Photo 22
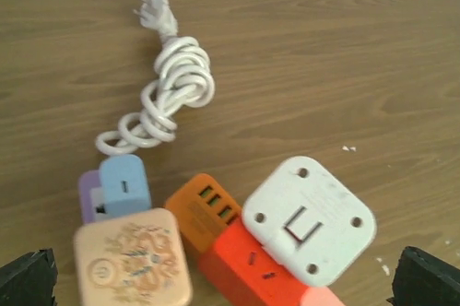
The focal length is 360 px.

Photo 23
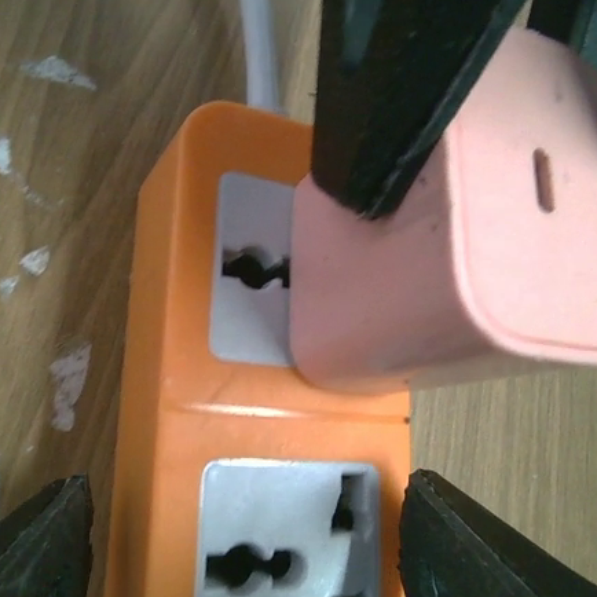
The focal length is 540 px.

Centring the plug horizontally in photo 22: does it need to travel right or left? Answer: left
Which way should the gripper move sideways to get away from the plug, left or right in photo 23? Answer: left
